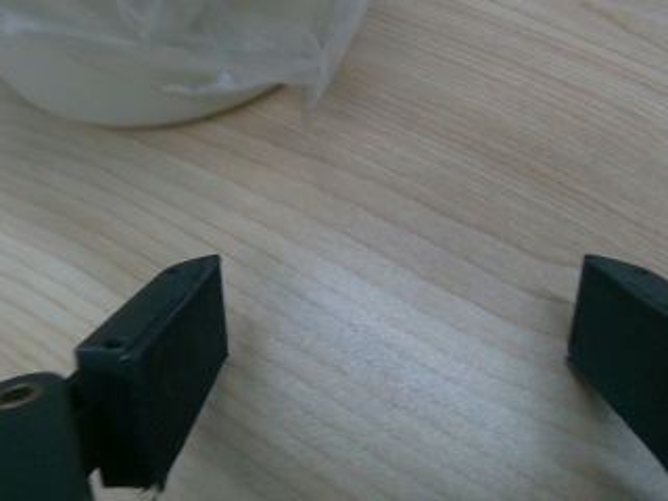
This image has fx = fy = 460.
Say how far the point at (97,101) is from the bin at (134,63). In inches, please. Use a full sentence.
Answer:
The straight-line distance between the point at (97,101) and the bin at (134,63) is 0.9 inches.
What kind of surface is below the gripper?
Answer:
A light wood-grain tabletop
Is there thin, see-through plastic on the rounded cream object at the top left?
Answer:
Yes, thin see-through plastic hangs over the cream object.
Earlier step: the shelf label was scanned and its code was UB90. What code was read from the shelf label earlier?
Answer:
UB90
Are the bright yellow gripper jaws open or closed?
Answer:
The gripper jaws are open, but they are black rather than yellow.
